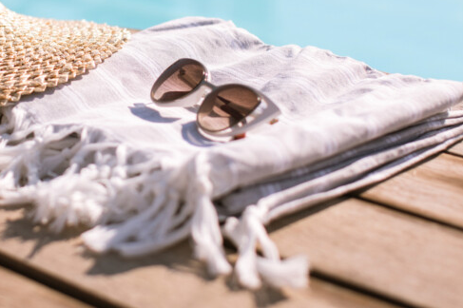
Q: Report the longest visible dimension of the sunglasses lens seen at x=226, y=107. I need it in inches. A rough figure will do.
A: 2 in end to end.
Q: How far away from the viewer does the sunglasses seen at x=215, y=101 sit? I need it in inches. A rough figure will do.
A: I'd estimate 39 in.
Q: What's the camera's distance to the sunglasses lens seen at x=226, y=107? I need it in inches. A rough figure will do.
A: Maybe 39 in.
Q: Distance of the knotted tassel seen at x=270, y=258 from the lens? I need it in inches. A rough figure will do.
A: Close to 33 in.
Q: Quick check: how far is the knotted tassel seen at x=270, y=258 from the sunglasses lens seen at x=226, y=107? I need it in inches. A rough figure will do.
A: It's about 7 in.
